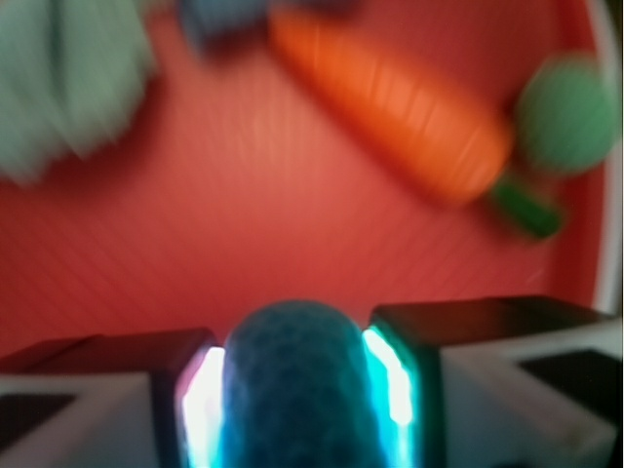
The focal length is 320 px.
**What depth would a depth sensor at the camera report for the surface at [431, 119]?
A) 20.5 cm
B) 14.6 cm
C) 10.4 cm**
C

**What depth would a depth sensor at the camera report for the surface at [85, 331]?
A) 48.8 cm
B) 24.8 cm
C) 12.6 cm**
C

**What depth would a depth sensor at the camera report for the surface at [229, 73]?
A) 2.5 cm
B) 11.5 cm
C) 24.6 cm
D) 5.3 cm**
B

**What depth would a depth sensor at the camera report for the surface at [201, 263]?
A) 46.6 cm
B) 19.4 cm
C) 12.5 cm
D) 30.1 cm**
C

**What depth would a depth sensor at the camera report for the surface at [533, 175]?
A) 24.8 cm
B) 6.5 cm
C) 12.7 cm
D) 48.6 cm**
C

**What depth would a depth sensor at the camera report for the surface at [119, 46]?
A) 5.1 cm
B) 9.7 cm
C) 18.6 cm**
B

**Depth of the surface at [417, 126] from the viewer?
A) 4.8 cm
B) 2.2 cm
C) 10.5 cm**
C

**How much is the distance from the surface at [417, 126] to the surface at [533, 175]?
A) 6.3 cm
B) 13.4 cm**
A

